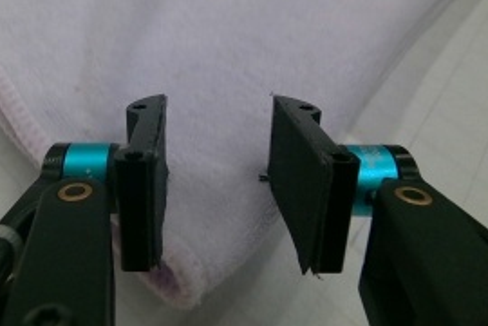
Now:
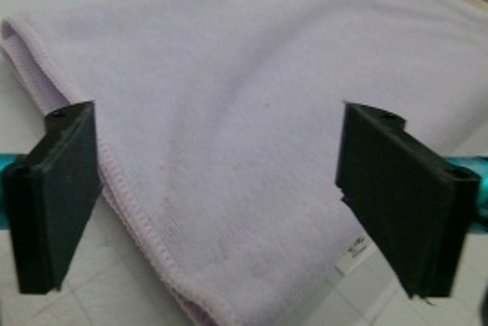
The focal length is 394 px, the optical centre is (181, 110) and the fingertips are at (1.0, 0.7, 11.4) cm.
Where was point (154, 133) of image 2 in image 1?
[66, 43]
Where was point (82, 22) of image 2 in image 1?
out of view
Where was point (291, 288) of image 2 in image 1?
[250, 226]
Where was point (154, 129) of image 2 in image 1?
[66, 38]
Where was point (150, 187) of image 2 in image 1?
[63, 116]
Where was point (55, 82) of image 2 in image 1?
out of view
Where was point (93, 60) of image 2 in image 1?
out of view
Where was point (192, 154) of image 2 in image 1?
[115, 69]
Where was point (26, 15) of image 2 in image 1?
out of view
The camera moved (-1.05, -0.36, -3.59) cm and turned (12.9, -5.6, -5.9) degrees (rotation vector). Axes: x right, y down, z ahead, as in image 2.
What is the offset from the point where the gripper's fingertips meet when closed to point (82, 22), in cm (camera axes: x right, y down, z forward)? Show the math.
Same point in image 1: out of view, so can't triangulate
Depth by eye ≈ 21.9 cm
Right of the camera = (x − centre x) × depth / focal length = (82 − 181) × 21.9 / 394 = -5.5 cm
Down from the camera = (y − centre y) × depth / focal length = (22 − 110) × 21.9 / 394 = -4.9 cm
Offset = (right, down, depth) − fingertips = (-5.5, -4.9, 21.9) − (1.0, 0.7, 11.4) = (-6.5, -5.6, 10.5) cm
Between the fingers? no
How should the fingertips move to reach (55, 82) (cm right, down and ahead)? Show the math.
Same point in image 1: out of view, so can't triangulate
Depth by eye ≈ 17.9 cm
Right of the camera = (x − centre x) × depth / focal length = (55 − 181) × 17.9 / 394 = -5.7 cm
Down from the camera = (y − centre y) × depth / focal length = (82 − 110) × 17.9 / 394 = -1.3 cm
Offset = (right, down, depth) − fingertips = (-5.7, -1.3, 17.9) − (1.0, 0.7, 11.4) = (-6.7, -2.0, 6.5) cm
Between the fingers? no
